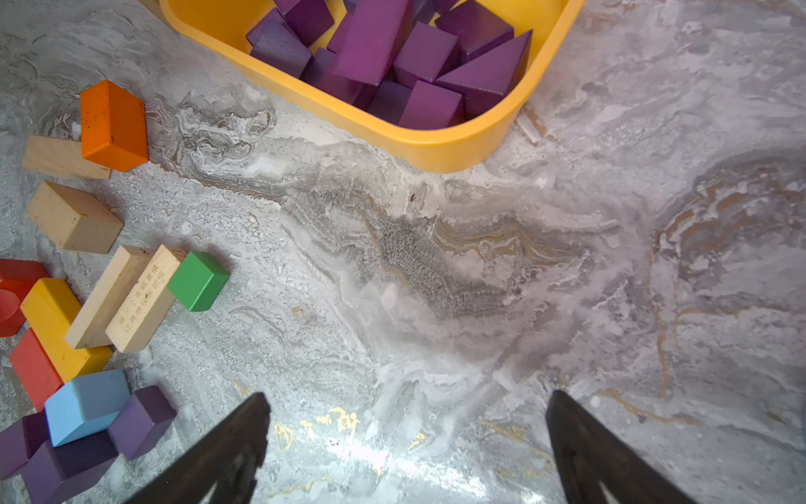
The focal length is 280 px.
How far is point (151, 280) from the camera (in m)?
0.209
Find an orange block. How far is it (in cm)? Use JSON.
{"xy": [113, 127], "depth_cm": 22.7}
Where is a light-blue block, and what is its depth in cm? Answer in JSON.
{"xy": [86, 406], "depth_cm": 19.0}
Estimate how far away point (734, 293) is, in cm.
14.3
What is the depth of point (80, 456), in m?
0.194
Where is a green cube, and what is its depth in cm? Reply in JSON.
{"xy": [197, 282], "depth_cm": 19.9}
